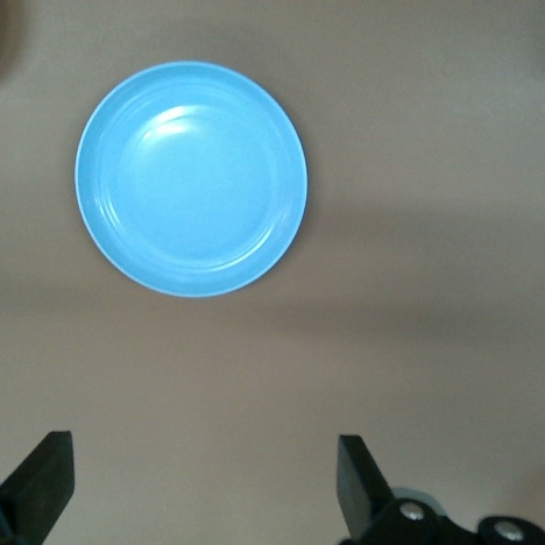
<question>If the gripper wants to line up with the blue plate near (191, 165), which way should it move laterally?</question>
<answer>Left</answer>
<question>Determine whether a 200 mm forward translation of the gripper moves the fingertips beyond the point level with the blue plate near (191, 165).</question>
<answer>No</answer>
